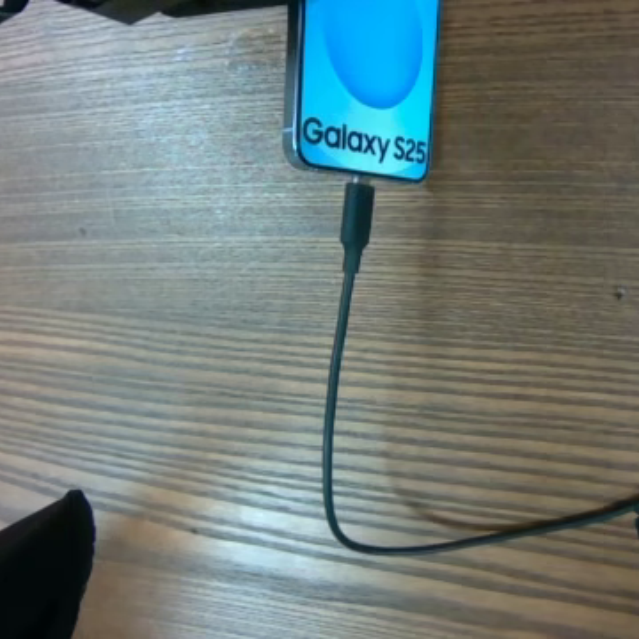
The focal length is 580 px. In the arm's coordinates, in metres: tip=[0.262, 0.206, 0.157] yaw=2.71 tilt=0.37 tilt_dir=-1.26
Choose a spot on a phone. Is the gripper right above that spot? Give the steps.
Phone: at (362, 41)
Where the gripper would land: (468, 337)
Offset right in the picture ~ -0.037 m
Offset up in the picture ~ 0.115 m
Picture right, in the arm's axes = (cos(yaw), sin(yaw)) = (cos(2.71), sin(2.71)) = (-0.908, 0.418)
Picture up, in the arm's axes = (-sin(yaw), cos(yaw)) = (-0.418, -0.908)
Move = offset right * picture right + offset up * picture up = -0.037 * (-0.908, 0.418) + 0.115 * (-0.418, -0.908) = (-0.014, -0.120) m
Goal = tip + move = (0.262, 0.206) + (-0.014, -0.120) = (0.248, 0.086) m
Distance to move = sqrt((-0.014)**2 + (-0.120)**2) = 0.121 m
Lined up (within 0.02 m)? 0.121 >= 0.02, so no
